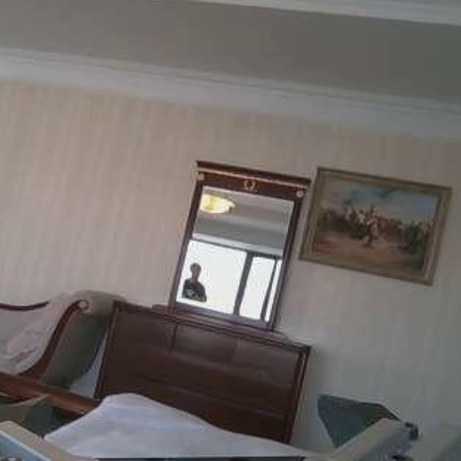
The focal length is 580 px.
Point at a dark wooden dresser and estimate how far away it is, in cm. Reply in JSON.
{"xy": [232, 376], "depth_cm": 315.8}
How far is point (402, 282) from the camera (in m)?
3.420
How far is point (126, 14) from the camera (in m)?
3.203
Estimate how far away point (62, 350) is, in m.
3.250
